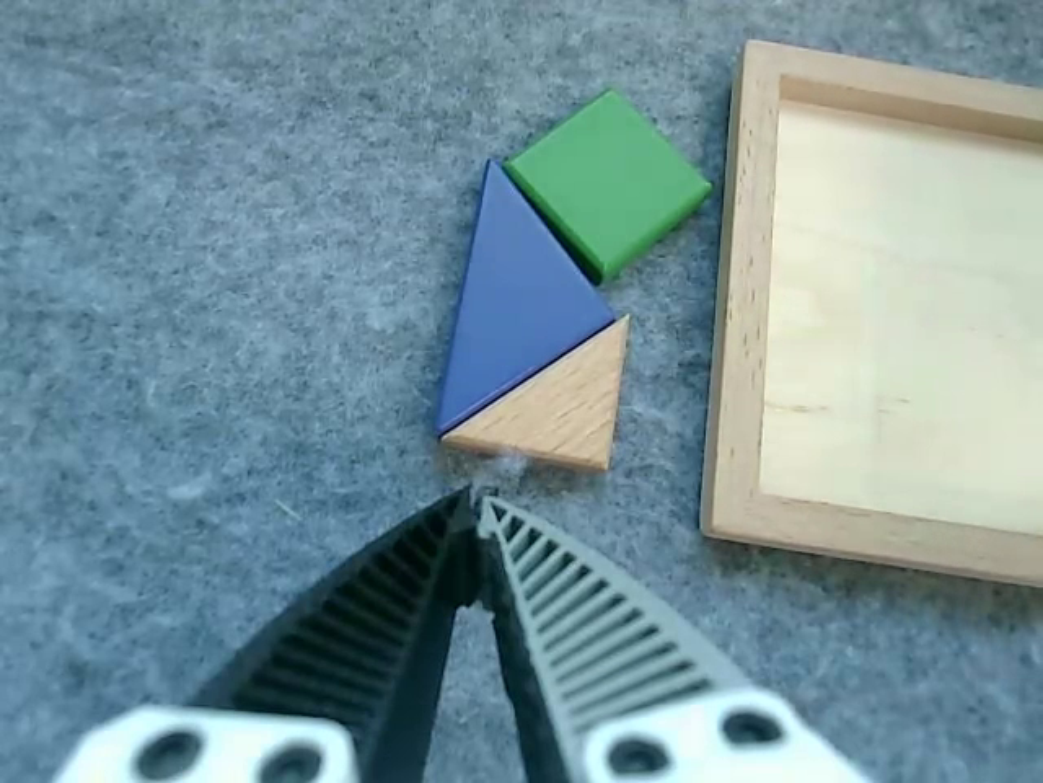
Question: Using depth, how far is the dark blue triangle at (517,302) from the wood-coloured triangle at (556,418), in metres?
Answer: It comes to 0.025 metres.

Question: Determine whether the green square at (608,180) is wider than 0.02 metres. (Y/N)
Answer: Y.

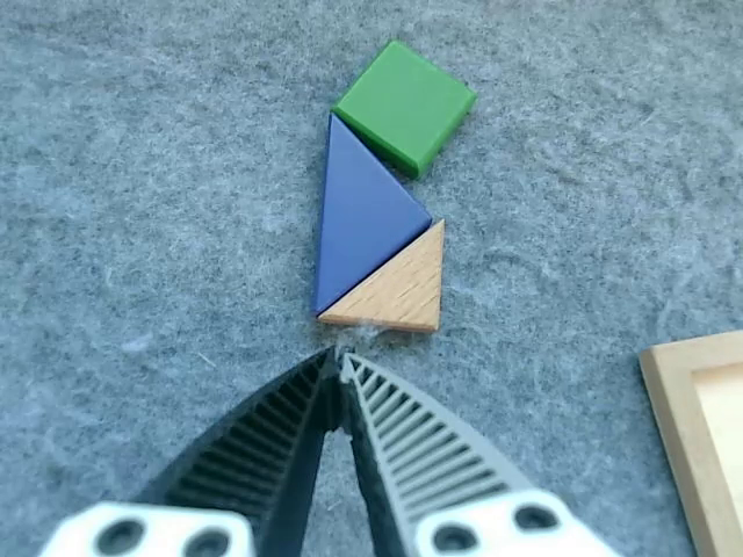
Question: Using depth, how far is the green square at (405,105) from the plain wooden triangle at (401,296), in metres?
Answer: It comes to 0.059 metres.

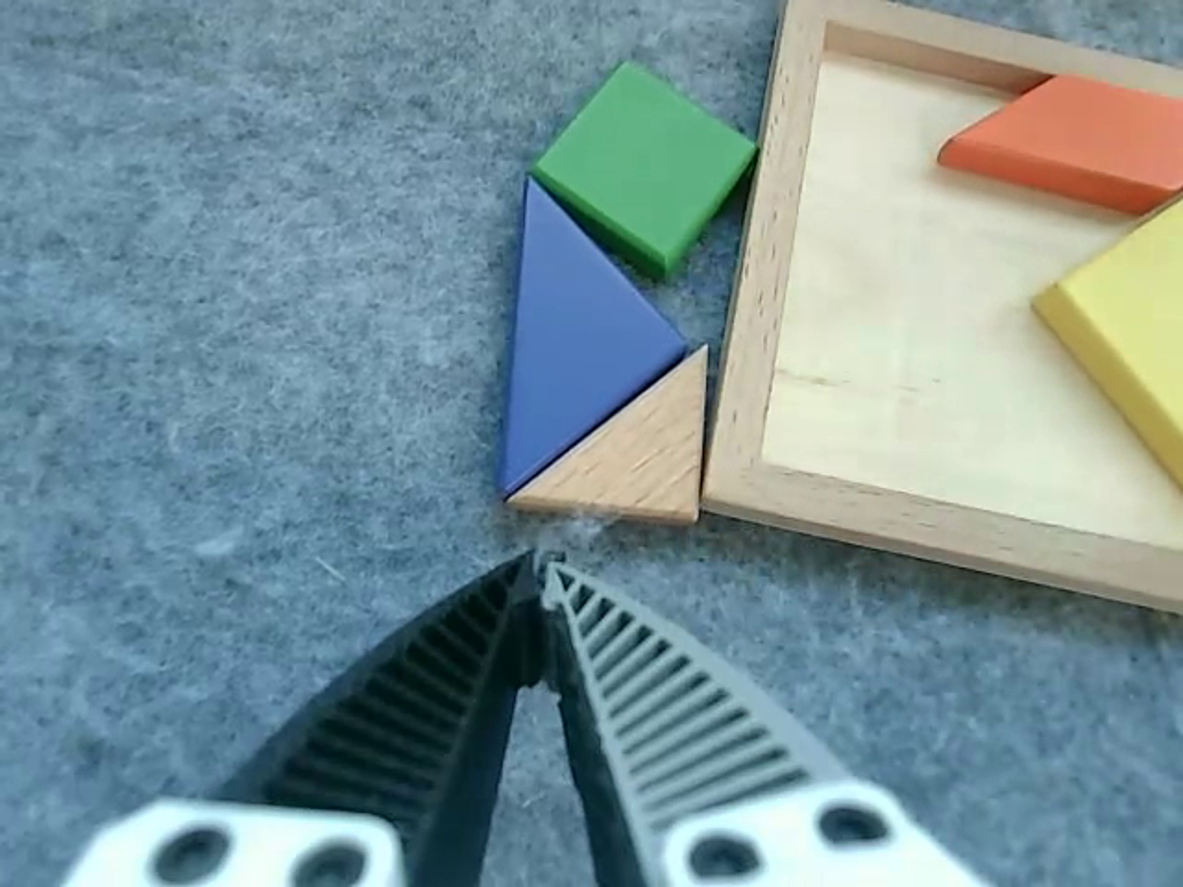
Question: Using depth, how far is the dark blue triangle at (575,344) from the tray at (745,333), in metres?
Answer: It comes to 0.032 metres.

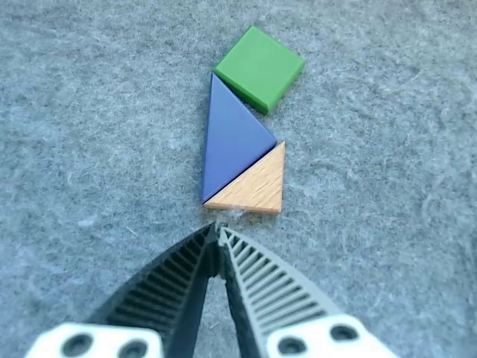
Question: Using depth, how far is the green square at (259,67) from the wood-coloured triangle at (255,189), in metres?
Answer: It comes to 0.062 metres.

